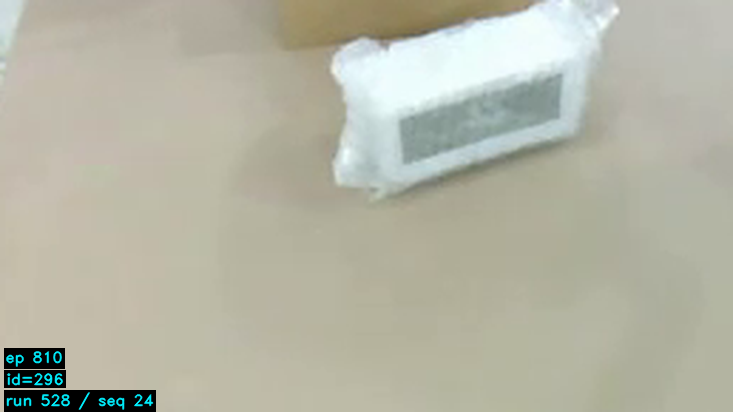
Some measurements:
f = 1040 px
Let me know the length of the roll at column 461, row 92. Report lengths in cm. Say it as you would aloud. sixteen centimetres
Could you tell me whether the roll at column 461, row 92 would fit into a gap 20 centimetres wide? yes
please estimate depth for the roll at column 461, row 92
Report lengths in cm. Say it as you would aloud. sixty centimetres
